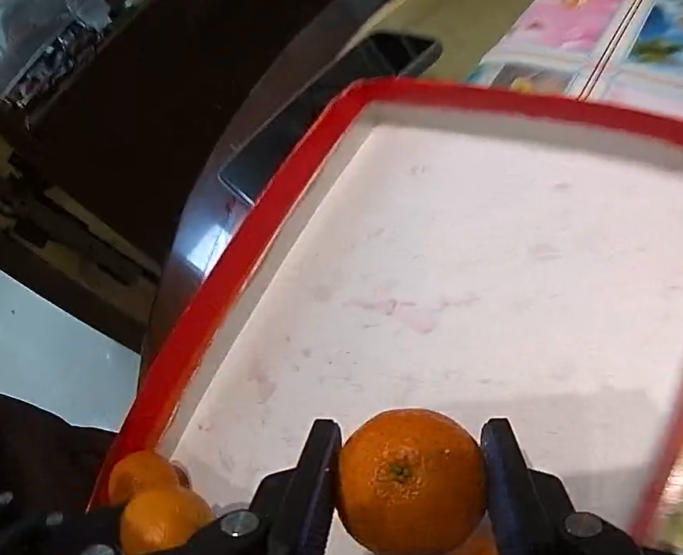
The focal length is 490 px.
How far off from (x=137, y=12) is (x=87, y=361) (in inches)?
54.05

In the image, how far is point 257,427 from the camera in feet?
0.671

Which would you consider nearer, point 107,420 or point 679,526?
point 679,526

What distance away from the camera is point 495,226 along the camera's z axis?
19.7 cm

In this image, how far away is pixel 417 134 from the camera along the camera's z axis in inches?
9.87

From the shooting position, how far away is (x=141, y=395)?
8.36 inches

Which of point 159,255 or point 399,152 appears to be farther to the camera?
point 159,255

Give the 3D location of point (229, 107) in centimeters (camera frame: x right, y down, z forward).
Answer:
(-29.9, -44.4, 119.1)

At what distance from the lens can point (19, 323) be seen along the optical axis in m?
2.400

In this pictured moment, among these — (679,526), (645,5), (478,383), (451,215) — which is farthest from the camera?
(645,5)

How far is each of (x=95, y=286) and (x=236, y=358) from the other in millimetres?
1147

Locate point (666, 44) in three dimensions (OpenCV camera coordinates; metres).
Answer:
(0.181, -0.141, 0.210)

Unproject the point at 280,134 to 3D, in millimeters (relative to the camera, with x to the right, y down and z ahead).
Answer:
(-42, -97, 316)

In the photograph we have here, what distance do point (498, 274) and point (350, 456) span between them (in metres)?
0.110

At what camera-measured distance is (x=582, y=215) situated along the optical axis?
0.179 metres

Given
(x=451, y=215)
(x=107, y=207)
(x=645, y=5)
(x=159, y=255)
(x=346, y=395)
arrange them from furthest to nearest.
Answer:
(x=159, y=255) → (x=107, y=207) → (x=645, y=5) → (x=451, y=215) → (x=346, y=395)

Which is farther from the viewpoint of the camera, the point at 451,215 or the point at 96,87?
the point at 96,87

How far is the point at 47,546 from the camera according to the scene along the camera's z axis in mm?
125

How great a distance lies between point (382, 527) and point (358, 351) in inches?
4.23

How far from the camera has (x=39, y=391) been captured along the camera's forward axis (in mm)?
1895

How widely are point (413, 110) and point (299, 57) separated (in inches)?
11.79

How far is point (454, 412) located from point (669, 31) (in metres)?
0.256

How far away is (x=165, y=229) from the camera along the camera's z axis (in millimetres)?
1218
